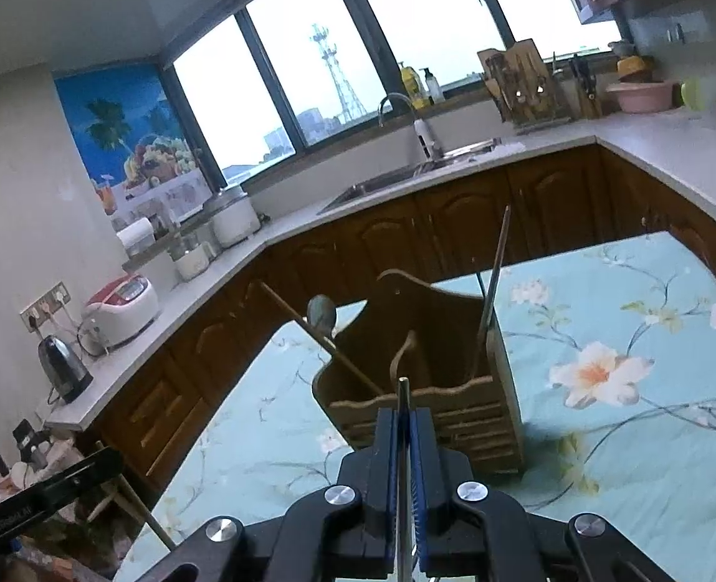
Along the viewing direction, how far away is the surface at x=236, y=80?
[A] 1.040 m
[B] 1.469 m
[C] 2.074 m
C
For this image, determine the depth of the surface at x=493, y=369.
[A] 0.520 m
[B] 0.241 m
B
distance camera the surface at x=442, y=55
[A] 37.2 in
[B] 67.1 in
B
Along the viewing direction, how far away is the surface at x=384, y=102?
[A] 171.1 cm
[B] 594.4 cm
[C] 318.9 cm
A
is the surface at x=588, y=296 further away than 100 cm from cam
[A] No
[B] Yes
A
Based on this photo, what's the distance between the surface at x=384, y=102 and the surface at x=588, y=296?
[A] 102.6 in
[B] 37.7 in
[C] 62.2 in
C
